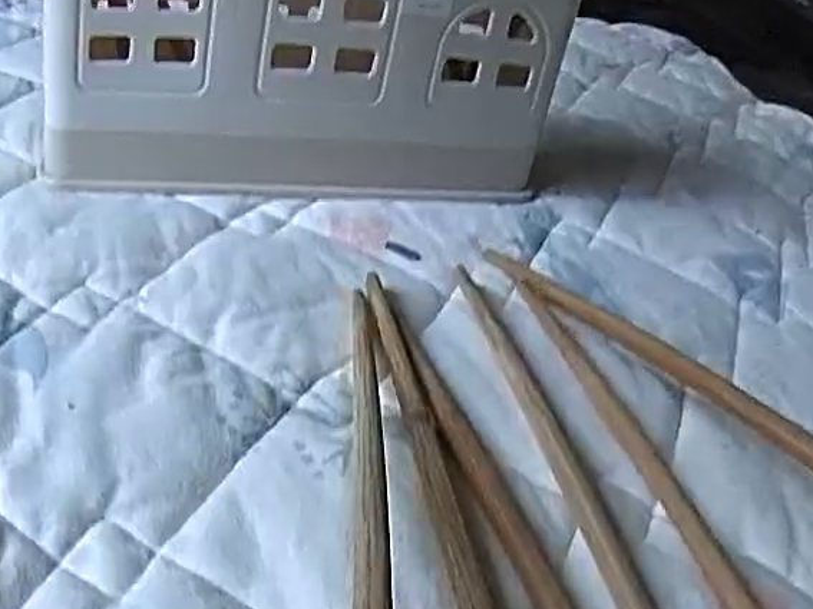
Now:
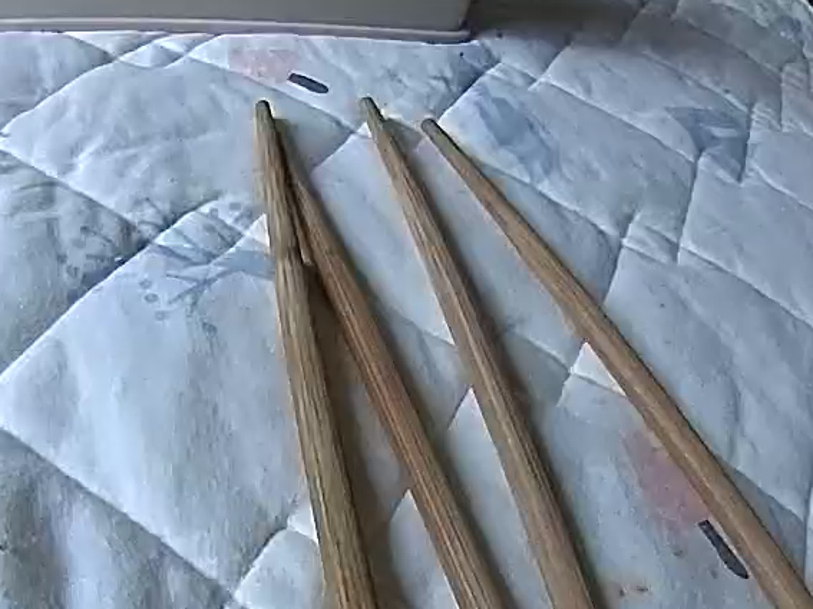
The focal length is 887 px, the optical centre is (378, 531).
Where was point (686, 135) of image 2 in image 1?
[727, 280]
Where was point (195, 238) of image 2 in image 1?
[332, 402]
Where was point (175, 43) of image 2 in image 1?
[278, 209]
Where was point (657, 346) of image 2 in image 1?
[723, 483]
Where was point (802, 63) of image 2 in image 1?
out of view
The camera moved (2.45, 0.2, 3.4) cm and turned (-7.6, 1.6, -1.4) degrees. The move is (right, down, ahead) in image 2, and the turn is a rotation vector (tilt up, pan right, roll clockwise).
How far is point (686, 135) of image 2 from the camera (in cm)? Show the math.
In image 1: (727, 280)
Lens distortion: too large to triangulate
Depth by eye ~ 28.4 cm
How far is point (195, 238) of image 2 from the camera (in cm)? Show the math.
In image 1: (332, 402)
Lens distortion: too large to triangulate
Depth by eye ~ 18.9 cm
